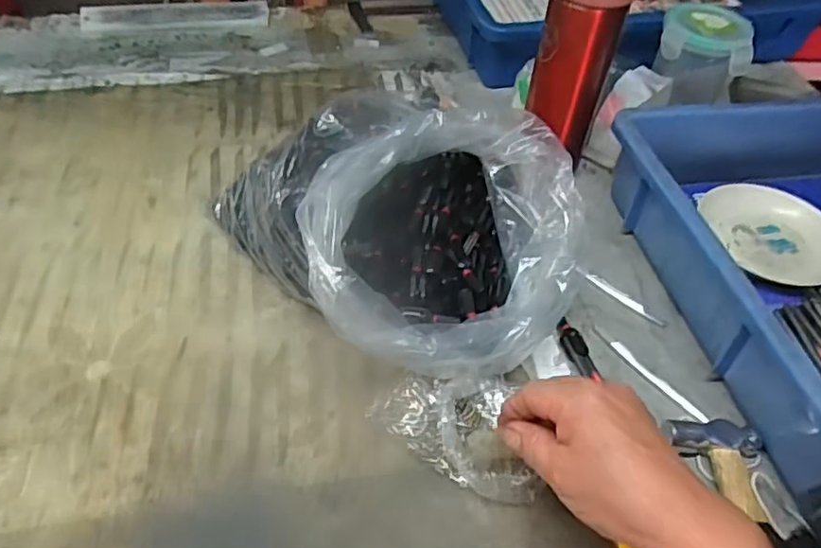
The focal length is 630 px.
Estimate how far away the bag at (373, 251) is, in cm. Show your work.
Endpoints: (212, 213), (582, 213)
Real size ≈ 25.6 cm
Apparent size = 582 − 212 = 370 px
Distance = focal length × real size / apparent size = 630 × 25.6 / 370 = 43.6 cm
